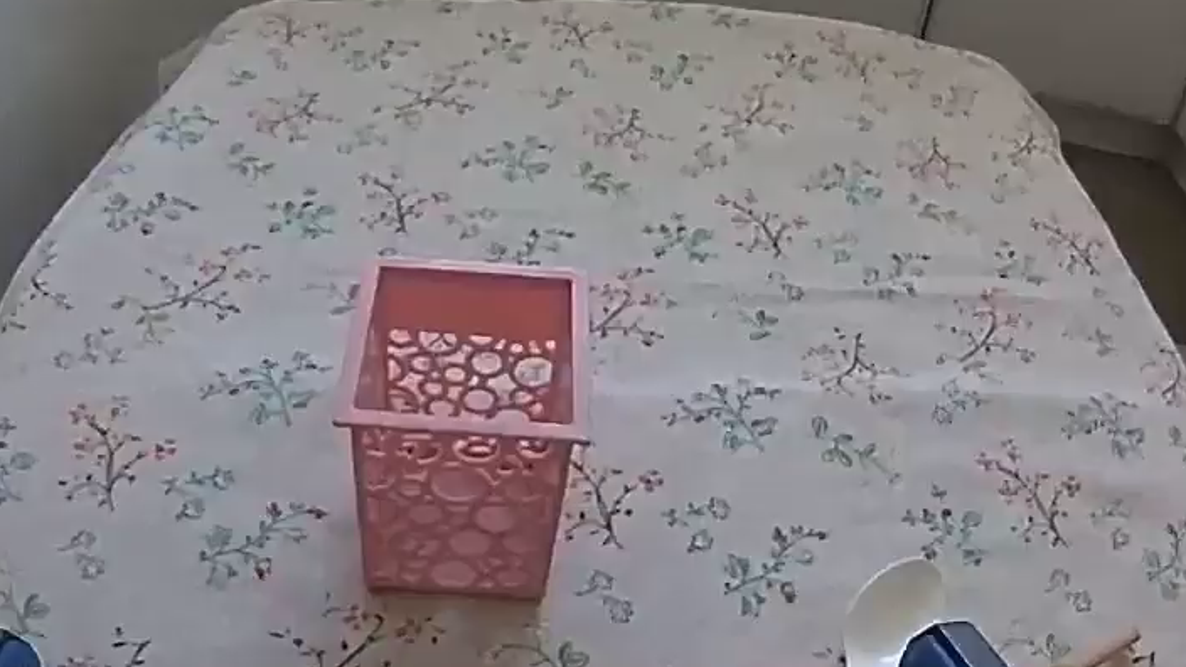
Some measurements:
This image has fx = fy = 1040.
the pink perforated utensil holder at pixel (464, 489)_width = 75 millimeters
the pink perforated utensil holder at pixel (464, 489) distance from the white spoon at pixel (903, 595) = 185 millimeters
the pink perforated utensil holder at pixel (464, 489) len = 122 millimeters
